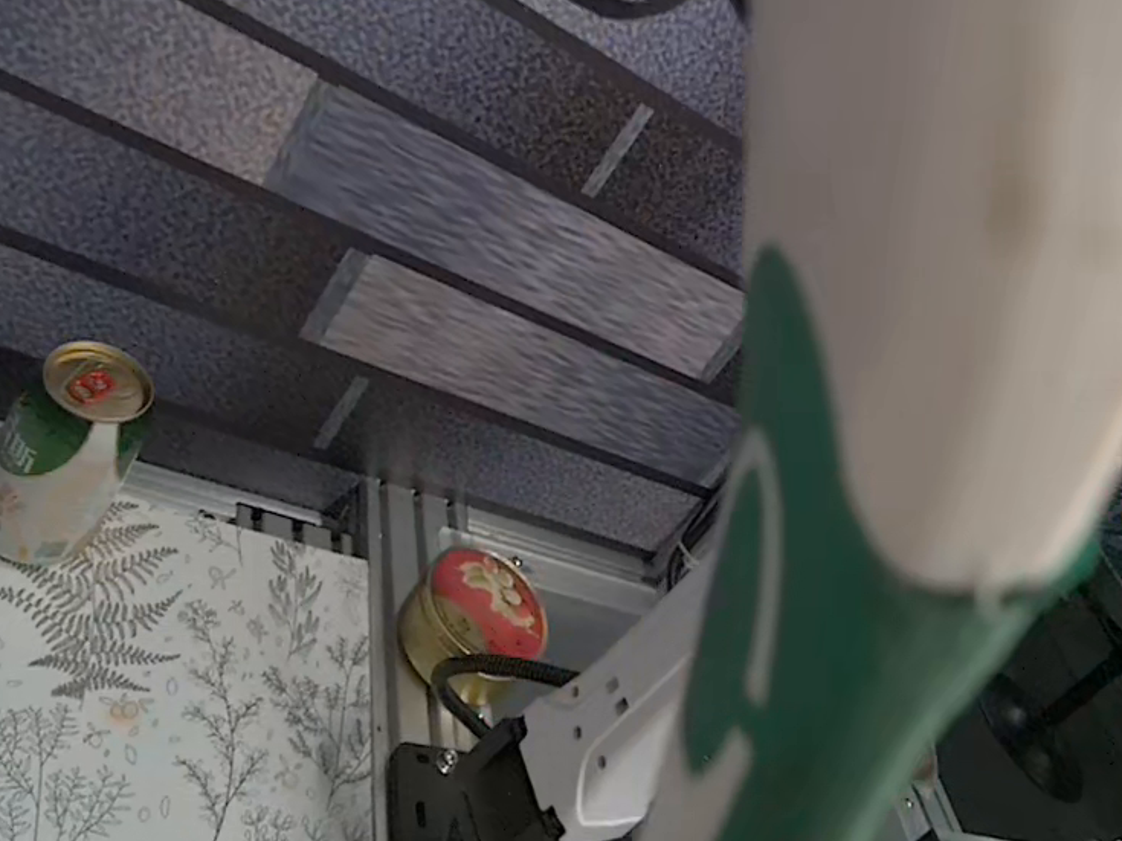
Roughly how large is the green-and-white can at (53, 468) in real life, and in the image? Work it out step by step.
True size ≈ 12.3 cm
Edges: (10, 558), (112, 348)
Apparent size = √((112 − 10)² + (558 − 348)²) = 233 px
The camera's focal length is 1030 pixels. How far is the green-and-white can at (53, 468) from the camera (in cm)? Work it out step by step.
Distance from the camera = focal length × true size / apparent size = 1030 × 12.3 / 233 = 54.4 cm
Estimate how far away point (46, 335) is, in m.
0.660
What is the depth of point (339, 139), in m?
0.624
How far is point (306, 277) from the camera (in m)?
0.679
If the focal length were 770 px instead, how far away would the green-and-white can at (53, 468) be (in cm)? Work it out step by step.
Distance from the camera = focal length × true size / apparent size = 770 × 12.3 / 233 = 40.6 cm
